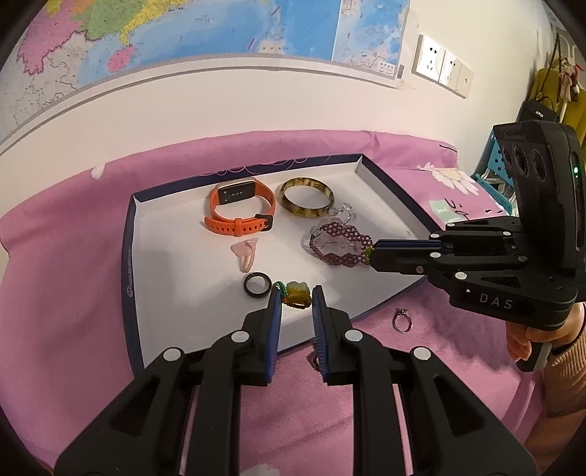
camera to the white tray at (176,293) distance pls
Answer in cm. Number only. 15.6
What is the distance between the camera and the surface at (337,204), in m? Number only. 0.254
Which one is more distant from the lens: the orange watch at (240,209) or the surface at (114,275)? orange watch at (240,209)
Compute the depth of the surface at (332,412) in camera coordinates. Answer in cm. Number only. 11.5
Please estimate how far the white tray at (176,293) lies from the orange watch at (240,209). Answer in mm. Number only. 108
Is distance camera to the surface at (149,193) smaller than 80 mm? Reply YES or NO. NO
